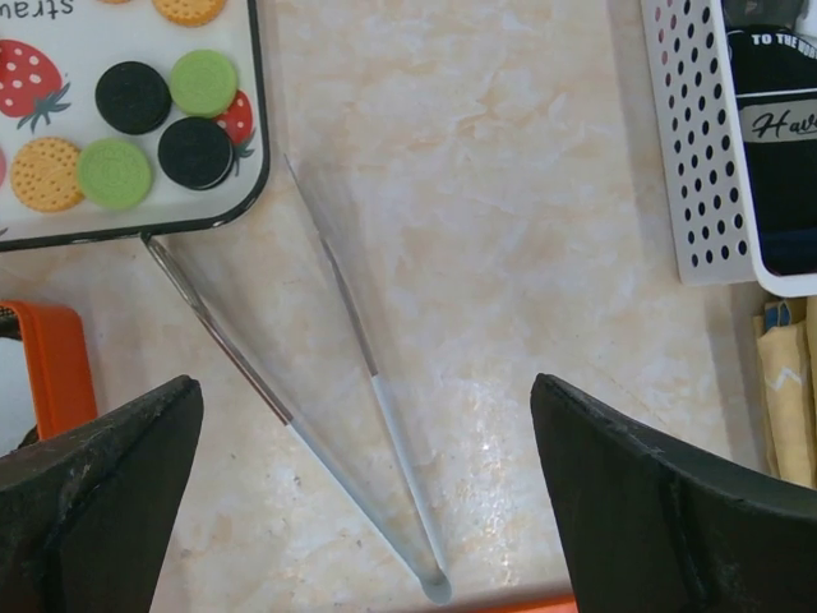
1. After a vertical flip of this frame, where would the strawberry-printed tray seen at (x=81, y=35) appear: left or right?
Left
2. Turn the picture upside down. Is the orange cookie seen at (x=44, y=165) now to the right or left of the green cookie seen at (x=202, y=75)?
Right
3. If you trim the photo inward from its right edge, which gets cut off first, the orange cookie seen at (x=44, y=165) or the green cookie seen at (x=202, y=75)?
The green cookie
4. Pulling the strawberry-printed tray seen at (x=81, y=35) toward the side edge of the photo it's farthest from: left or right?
Right
